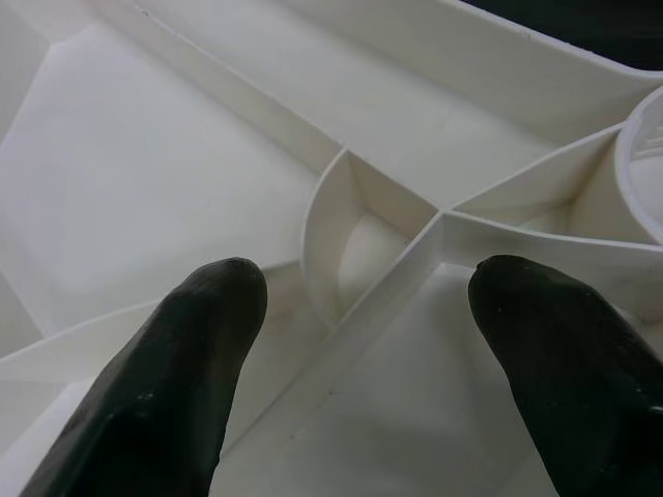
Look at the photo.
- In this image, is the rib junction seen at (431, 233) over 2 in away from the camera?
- yes
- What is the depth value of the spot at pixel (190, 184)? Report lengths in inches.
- 6.4 in
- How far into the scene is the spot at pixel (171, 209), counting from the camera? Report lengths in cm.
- 16.0 cm
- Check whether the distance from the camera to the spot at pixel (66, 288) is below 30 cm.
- yes
